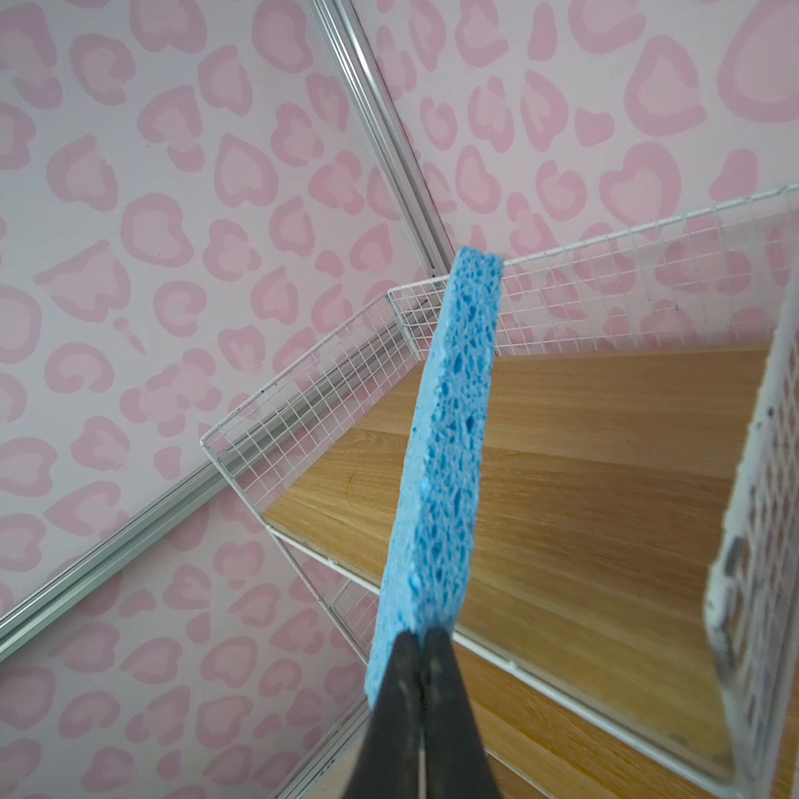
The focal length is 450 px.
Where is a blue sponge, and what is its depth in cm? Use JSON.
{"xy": [433, 534], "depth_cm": 9.9}
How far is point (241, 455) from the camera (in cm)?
53.3
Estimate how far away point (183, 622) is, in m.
0.57
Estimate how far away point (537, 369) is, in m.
0.31
